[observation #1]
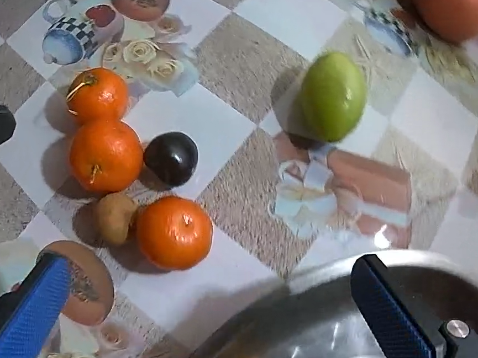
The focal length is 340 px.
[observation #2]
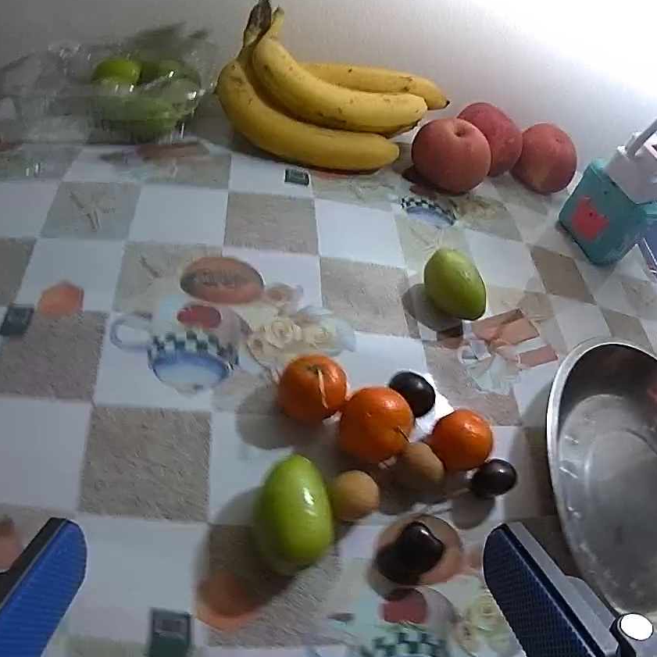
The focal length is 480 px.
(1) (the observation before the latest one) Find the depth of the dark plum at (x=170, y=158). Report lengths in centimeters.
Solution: 17.2 cm
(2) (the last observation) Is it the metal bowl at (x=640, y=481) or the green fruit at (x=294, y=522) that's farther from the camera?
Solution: the metal bowl
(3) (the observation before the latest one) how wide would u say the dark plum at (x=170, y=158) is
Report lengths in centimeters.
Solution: 2.7 cm
